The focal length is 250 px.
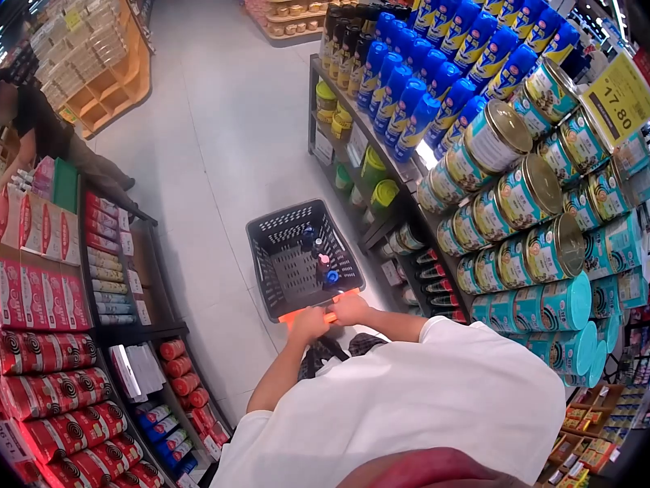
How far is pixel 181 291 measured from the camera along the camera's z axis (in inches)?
56.84

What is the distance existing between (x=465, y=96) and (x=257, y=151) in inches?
70.94

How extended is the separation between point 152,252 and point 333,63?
4.811 feet

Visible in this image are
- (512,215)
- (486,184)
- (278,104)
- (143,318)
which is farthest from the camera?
(278,104)

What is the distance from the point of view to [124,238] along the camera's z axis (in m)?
1.058

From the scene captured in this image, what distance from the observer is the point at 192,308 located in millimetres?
1417

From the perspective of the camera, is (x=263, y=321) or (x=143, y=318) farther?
(x=263, y=321)

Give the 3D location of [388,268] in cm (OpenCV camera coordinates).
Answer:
(34.8, 13.6, 135.6)

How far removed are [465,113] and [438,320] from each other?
55.6 cm

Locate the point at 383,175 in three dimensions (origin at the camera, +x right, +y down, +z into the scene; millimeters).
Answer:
(244, -284, 1007)

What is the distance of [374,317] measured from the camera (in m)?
0.594

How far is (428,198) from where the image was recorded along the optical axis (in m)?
0.722

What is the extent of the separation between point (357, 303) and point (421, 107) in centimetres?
56.7

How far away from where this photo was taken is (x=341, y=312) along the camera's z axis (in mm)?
672

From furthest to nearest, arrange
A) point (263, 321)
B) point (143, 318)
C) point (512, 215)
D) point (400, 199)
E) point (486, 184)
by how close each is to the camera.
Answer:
point (263, 321) → point (143, 318) → point (400, 199) → point (486, 184) → point (512, 215)

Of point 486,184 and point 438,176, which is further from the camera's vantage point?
point 438,176

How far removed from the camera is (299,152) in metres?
1.997

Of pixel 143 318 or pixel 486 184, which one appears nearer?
pixel 486 184

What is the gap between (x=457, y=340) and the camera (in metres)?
0.300

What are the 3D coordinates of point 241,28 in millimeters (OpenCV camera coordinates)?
(-928, -2412, 1935)

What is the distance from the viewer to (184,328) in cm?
133.3

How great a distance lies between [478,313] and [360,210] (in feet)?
2.901

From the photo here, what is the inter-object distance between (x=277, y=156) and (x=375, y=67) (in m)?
1.515
